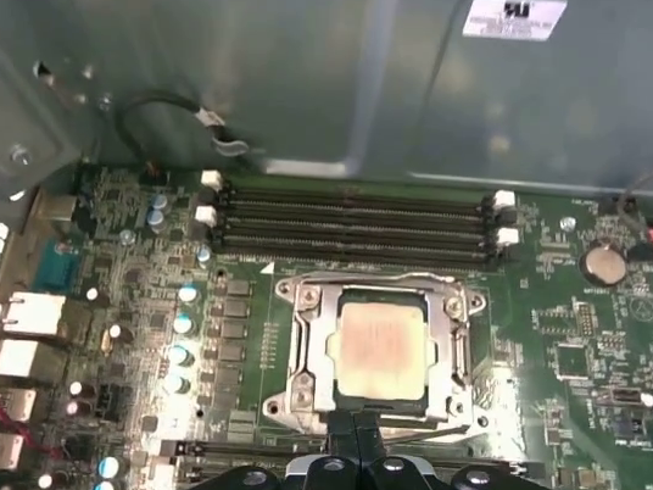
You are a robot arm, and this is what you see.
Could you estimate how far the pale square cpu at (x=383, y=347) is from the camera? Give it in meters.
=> 0.219
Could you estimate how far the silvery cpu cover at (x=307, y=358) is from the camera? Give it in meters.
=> 0.219
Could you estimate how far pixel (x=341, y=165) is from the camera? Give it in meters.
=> 0.255
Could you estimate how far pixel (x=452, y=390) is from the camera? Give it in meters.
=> 0.217
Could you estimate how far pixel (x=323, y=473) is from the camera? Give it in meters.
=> 0.112
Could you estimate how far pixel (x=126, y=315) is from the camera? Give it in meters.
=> 0.227
